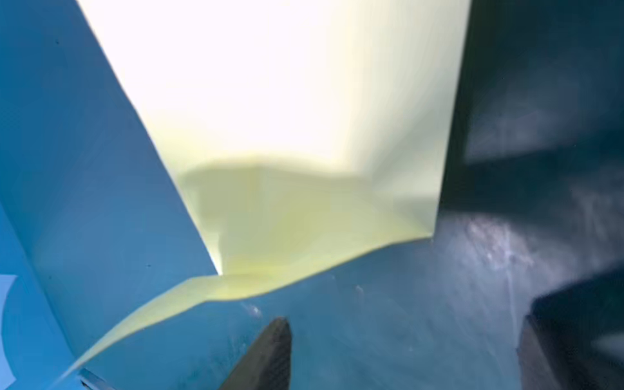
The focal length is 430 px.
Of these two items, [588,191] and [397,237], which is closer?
[588,191]

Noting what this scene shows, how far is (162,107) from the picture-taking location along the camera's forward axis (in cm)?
14.8

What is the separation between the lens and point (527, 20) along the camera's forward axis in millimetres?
64

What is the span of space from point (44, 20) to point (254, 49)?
0.17 m

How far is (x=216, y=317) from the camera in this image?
0.24m

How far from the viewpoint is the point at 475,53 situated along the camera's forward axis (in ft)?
0.24

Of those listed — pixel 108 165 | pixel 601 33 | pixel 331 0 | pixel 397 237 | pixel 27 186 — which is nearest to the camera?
pixel 601 33

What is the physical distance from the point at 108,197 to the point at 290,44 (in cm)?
22.5

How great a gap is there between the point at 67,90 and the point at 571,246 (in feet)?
0.82

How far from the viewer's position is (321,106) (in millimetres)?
102

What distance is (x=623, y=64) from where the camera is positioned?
5.7 cm

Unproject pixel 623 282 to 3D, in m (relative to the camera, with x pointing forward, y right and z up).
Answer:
(0.074, 0.056, -0.015)

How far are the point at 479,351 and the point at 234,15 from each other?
95mm

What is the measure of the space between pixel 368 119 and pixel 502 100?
3.2 centimetres

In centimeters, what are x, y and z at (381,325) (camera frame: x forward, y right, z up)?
(13.6, 2.2, -3.5)

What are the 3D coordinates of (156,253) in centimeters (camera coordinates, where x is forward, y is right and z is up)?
(26.3, -8.0, -2.5)

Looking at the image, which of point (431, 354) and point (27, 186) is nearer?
point (431, 354)

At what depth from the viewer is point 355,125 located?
0.327ft

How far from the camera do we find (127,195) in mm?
256

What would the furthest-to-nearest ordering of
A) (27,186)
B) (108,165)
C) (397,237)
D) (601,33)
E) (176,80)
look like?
(27,186), (108,165), (176,80), (397,237), (601,33)

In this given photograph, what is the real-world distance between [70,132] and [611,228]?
301 millimetres

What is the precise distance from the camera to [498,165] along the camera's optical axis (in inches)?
3.22

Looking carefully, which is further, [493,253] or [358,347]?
[358,347]
